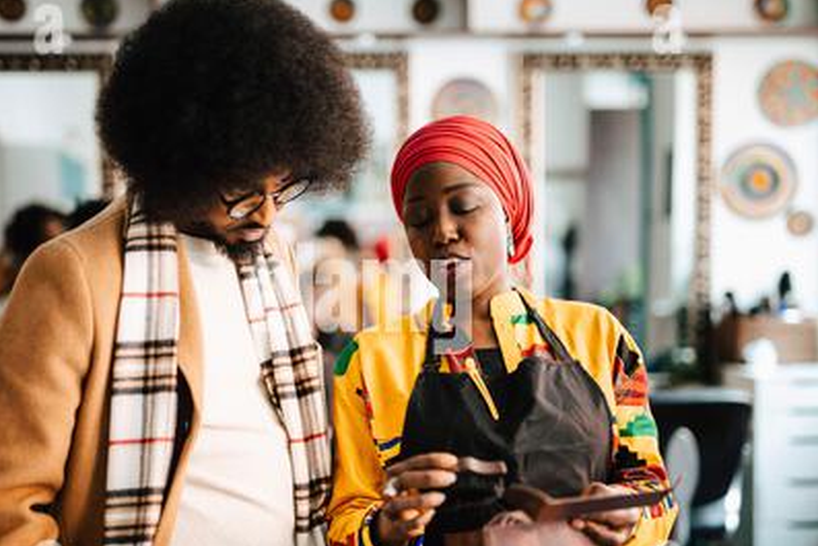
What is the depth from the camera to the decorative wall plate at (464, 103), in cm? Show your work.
Edges: (431, 103), (498, 108)
Physical size across the line of sight ≈ 21.9 cm
Apparent size = sqrt((498 - 431)^2 + (108 - 103)^2) = 67 px
Focal length ≈ 800 px
Distance from the camera = focal length * physical size / apparent size = 800 * 21.9 / 67 = 261.5 cm
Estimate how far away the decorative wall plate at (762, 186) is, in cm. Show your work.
Edges: (718, 181), (797, 181)
Physical size across the line of sight ≈ 28.1 cm
Apparent size = 797 - 718 = 79 px
Distance from the camera = focal length * physical size / apparent size = 800 * 28.1 / 79 = 284.6 cm
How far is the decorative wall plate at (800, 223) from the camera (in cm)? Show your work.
Edges: (785, 223), (814, 223)
Physical size across the line of sight ≈ 10.2 cm
Apparent size = 814 - 785 = 29 px
Distance from the camera = focal length * physical size / apparent size = 800 * 10.2 / 29 = 281.4 cm
